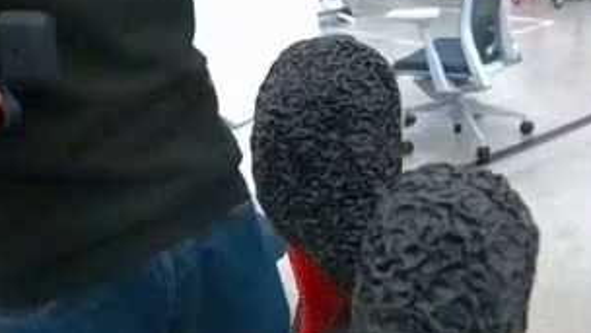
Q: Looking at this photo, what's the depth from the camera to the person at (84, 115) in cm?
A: 54.8 centimeters
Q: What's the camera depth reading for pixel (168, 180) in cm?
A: 60.3 centimeters
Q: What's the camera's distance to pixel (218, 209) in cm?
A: 65.8 centimeters
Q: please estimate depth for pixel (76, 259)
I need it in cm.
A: 58.1 centimeters
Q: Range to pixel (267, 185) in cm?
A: 8.4 centimeters
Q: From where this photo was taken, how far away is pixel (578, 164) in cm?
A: 279.1 centimeters
